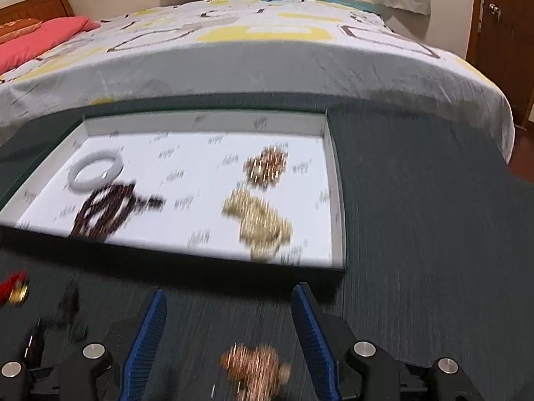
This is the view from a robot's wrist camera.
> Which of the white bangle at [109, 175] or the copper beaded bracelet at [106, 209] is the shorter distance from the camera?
copper beaded bracelet
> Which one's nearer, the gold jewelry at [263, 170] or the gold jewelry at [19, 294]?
gold jewelry at [19, 294]
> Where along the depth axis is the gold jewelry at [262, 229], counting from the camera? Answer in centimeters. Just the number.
22.1
